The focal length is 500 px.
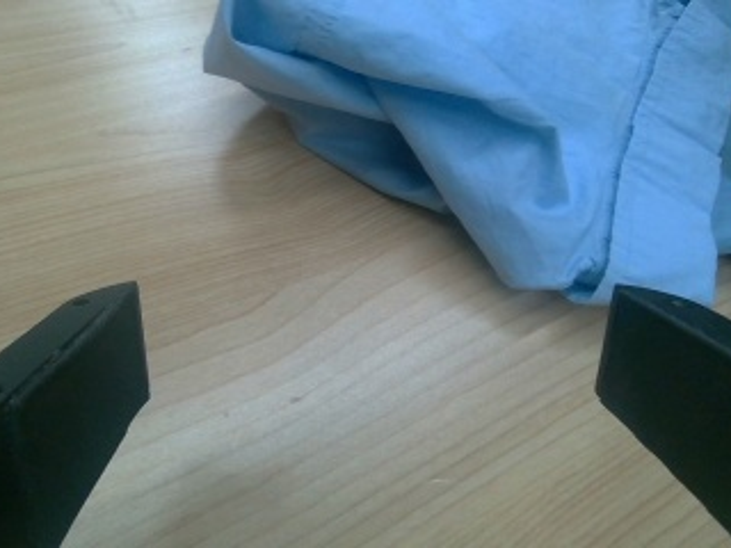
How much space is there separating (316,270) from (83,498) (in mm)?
107

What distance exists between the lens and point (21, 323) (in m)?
0.140

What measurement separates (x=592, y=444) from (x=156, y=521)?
123 mm

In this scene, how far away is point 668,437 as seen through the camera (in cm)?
8.0

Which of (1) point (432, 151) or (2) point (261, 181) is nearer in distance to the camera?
(1) point (432, 151)

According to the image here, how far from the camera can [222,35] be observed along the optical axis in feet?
0.509

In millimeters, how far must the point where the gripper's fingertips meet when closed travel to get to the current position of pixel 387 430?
47

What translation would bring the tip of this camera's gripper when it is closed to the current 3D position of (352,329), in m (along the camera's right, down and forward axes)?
(-0.005, 0.010, 0.044)

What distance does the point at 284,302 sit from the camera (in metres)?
0.159

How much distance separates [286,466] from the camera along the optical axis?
0.131 metres

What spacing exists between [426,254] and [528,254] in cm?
3.5

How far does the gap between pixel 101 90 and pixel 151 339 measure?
12.3cm

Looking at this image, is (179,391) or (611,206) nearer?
(179,391)

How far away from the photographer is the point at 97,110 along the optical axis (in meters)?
0.194

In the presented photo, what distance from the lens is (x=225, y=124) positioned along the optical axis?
0.201 metres

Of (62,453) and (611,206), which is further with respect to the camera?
(611,206)

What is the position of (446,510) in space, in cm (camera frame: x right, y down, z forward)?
(2.1, 6.3, 13.3)

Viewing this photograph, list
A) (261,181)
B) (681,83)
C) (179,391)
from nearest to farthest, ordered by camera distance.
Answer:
(179,391) → (261,181) → (681,83)

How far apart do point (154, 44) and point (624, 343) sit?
0.760 feet

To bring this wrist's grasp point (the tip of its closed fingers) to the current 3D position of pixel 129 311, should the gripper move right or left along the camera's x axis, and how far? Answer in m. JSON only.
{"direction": "left", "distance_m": 0.041}

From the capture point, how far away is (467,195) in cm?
16.5

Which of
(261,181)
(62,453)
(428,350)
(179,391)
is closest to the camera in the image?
(62,453)

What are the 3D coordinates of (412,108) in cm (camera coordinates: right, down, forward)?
(1.5, -5.5, 16.5)

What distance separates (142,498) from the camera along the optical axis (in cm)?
12.1

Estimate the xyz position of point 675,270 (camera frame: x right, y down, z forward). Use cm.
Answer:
(9.7, -0.1, 16.3)

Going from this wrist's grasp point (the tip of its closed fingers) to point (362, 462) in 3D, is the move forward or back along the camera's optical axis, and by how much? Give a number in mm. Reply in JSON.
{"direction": "forward", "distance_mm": 22}

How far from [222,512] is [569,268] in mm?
123
